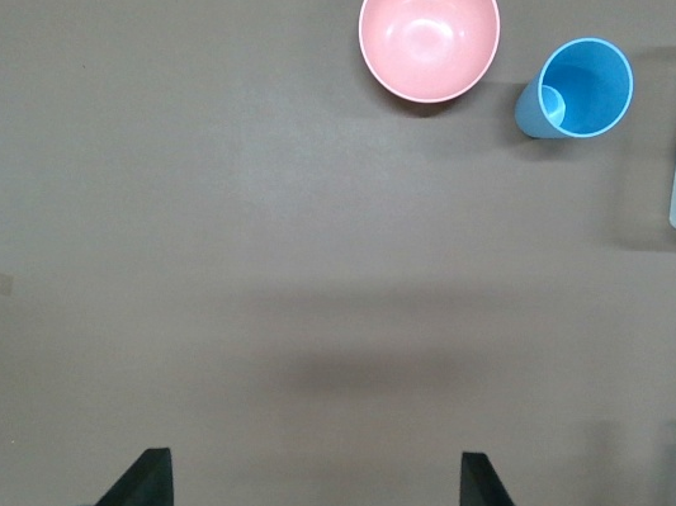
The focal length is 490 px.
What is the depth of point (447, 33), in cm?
50.6
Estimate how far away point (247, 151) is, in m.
0.536
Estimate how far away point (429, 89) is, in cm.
50.6
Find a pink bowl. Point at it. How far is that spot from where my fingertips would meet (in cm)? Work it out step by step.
Where the fingertips would meet: pixel (320, 462), depth ≈ 16.4 cm
Pink bowl: pixel (428, 28), depth ≈ 50.6 cm
Ahead = object depth - fingertip depth = 50.6 - 16.4 = 34.2 cm
Right of the fingertips ≈ 8.8 cm
Down from the fingertips ≈ -32.4 cm
Straight-line distance = √(ahead² + right² + down²) = √(34.2² + 8.8² + (-32.4)²) = 47.9 cm
